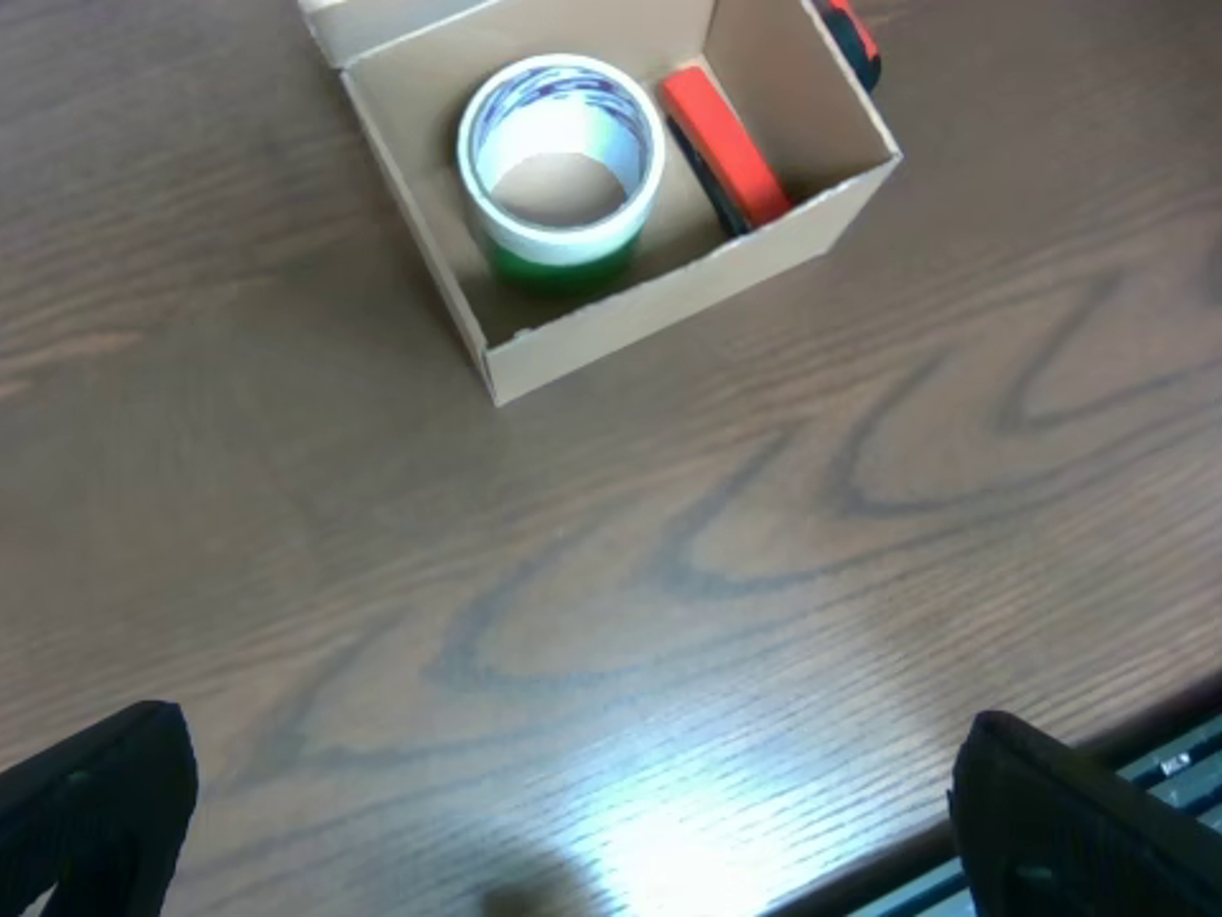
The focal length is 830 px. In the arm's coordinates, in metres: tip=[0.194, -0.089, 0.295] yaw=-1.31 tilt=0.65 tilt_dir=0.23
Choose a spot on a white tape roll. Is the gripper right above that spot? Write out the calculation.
White tape roll: at (558, 103)
Where the gripper would land: (547, 651)
Gap right in the image ~ 0.001 m
Gap up in the image ~ 0.253 m
Image right, in the arm's axes = (cos(yaw), sin(yaw)) = (cos(-1.31), sin(-1.31)) = (0.258, -0.966)
Image up, in the arm's axes = (-sin(yaw), cos(yaw)) = (0.966, 0.258)
Move = gap right * image right + gap up * image up = 0.001 * (0.258, -0.966) + 0.253 * (0.966, 0.258) = (0.245, 0.064) m
Target = tip + move = (0.194, -0.089) + (0.245, 0.064) = (0.439, -0.025) m
Distance to move = sqrt(0.245**2 + 0.064**2) = 0.253 m
Lined up (within 0.02 m)? 0.253 >= 0.02, so no
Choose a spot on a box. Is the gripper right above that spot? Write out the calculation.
Box: at (413, 49)
Where the gripper would land: (547, 651)
Gap right in the image ~ -0.061 m
Gap up in the image ~ 0.250 m
Image right, in the arm's axes = (cos(yaw), sin(yaw)) = (cos(-1.31), sin(-1.31)) = (0.258, -0.966)
Image up, in the arm's axes = (-sin(yaw), cos(yaw)) = (0.966, 0.258)
Move = gap right * image right + gap up * image up = -0.061 * (0.258, -0.966) + 0.250 * (0.966, 0.258) = (0.226, 0.123) m
Target = tip + move = (0.194, -0.089) + (0.226, 0.123) = (0.420, 0.034) m
Distance to move = sqrt(0.226**2 + 0.123**2) = 0.257 m
Lined up (within 0.02 m)? 0.257 >= 0.02, so no
